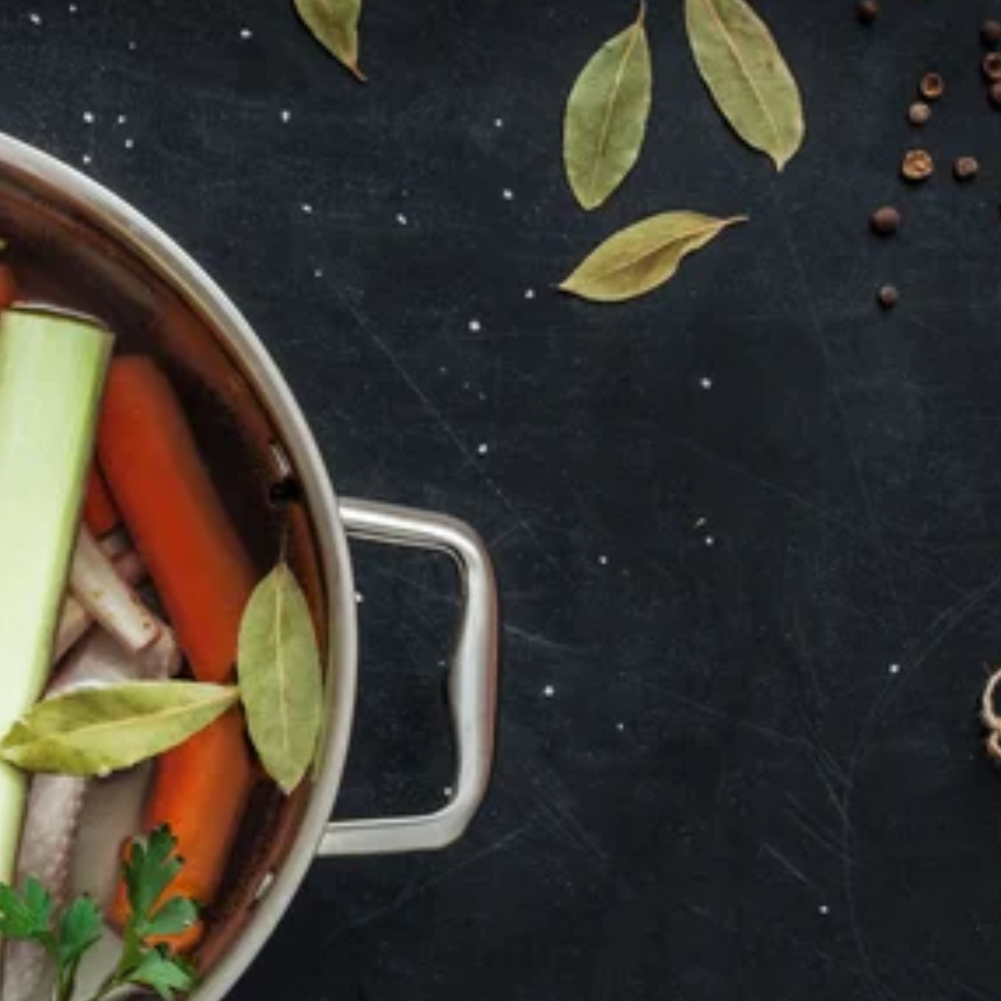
The 3D distance between the spot at pixel (554, 866) and the pot handle near (460, 684) comes to 11 centimeters.
The depth of the pot handle near (460, 684) is 78 centimeters.
Measured from the camera, the spot at pixel (796, 915) is 88 centimeters away.
The distance separating the spot at pixel (796, 915) and the spot at pixel (649, 526) is roughly 11 centimeters.
Looking through the camera, the spot at pixel (925, 593) is about 88 centimeters away.
The spot at pixel (649, 526) appears at a camera distance of 87 centimeters.
